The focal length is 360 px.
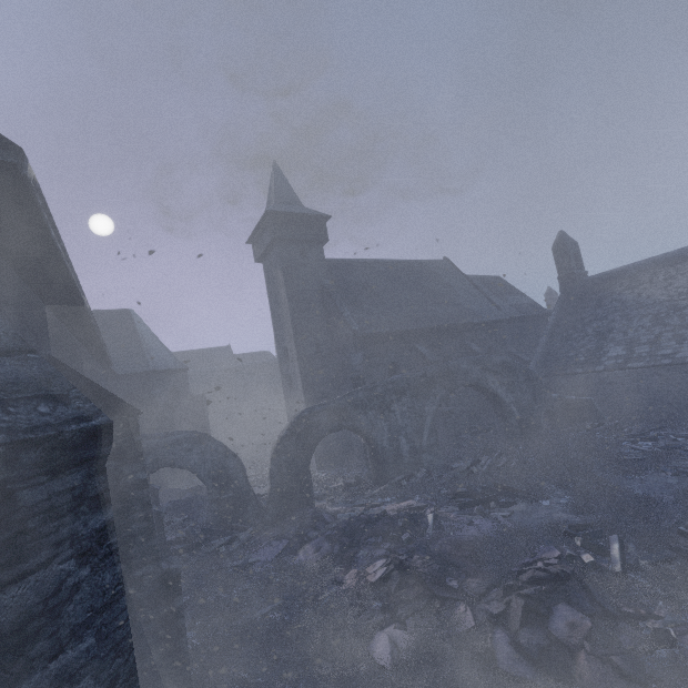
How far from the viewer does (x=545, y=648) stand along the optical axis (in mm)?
5436

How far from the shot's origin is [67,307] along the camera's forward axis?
21.2ft

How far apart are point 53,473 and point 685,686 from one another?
24.8 feet

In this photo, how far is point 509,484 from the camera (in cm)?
1267

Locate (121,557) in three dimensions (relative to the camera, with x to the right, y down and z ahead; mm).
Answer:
(-3702, 3555, 6005)

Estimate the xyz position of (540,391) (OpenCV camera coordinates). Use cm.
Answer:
(1071, 255, 1917)

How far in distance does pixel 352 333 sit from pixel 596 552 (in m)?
13.9

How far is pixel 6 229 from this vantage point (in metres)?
3.73

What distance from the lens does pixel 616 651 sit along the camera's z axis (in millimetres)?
5270

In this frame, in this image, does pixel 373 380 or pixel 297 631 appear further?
pixel 373 380

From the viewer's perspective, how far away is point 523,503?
1121cm

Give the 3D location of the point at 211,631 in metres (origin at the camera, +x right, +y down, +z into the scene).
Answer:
(-2.82, 6.14, 7.68)

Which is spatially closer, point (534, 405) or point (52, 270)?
point (52, 270)

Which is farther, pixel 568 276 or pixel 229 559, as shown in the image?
pixel 568 276

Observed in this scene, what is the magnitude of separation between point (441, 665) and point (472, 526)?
5.05m

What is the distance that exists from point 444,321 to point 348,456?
10.4 m

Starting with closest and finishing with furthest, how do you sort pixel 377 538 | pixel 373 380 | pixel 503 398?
1. pixel 377 538
2. pixel 503 398
3. pixel 373 380

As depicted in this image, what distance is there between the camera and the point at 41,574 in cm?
186

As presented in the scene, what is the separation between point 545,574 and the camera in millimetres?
6603

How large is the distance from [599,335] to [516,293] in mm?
9713

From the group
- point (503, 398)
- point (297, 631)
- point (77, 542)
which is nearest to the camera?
point (77, 542)

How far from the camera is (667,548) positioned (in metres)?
7.59

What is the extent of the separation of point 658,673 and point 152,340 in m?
26.3
